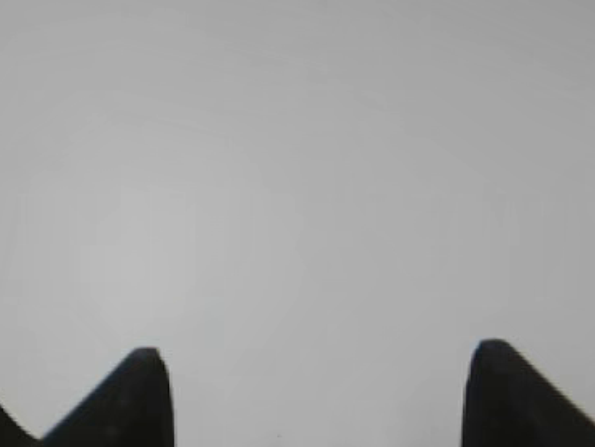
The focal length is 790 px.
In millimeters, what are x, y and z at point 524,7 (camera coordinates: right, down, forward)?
(111, -105, 385)

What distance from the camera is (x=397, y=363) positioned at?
12.50 inches

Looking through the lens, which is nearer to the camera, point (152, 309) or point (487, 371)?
point (487, 371)

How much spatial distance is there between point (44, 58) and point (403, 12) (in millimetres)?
169

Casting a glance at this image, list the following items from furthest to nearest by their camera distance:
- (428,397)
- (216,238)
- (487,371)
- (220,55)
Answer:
(220,55)
(216,238)
(428,397)
(487,371)

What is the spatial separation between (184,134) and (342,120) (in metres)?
0.071

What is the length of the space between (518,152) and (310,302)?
0.118m

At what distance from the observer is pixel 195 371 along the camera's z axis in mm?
316

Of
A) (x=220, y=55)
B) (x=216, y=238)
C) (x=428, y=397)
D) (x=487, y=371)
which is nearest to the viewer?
(x=487, y=371)

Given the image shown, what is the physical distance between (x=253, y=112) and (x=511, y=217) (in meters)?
0.124

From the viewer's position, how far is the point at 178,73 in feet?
1.208

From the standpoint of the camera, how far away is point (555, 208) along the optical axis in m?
0.344

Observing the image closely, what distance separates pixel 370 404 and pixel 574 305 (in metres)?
0.096

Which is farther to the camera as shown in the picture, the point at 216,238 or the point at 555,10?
the point at 555,10

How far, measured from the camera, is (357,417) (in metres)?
0.309

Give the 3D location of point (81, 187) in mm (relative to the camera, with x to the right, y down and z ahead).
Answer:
(-93, -15, 346)

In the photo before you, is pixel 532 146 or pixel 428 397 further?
pixel 532 146

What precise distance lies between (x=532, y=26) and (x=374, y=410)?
7.90 inches

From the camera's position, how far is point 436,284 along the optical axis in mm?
330

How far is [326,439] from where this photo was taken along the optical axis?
30.6 cm

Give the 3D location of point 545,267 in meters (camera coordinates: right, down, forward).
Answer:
(0.106, 0.019, 0.334)

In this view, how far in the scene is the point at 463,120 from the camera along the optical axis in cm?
36.1

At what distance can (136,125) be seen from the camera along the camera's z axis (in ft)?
1.174
